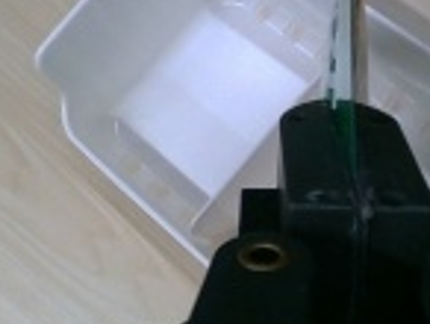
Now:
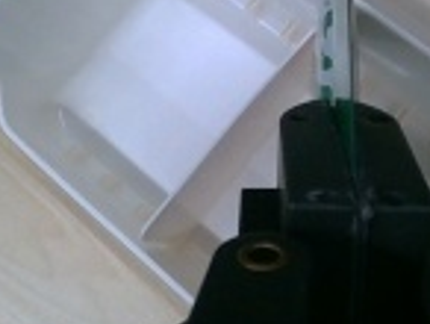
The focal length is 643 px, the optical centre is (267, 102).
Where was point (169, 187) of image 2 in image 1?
[210, 191]
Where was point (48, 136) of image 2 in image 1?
[106, 144]
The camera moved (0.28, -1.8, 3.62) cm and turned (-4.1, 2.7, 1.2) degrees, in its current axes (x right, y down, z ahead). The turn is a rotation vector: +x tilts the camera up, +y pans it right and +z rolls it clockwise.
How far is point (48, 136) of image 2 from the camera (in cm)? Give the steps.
Same point in image 1: (106, 144)
Lens distortion: small
Corrected for the turn = (106, 144) rotated by (4.1, -2.7, -1.2) degrees = (74, 102)
Shift in y = 102 - 136 = -34 px
Pixels from centre = 102 - 102 = 0 px
Depth = (focal length · move down - pixels from centre · move ahead) / shift = (643 · (-1.8) - 0 · 3.62) / (-34) = (-1157.4 - 0) / (-34) = -1157.4 / (-34) = 34.0 cm
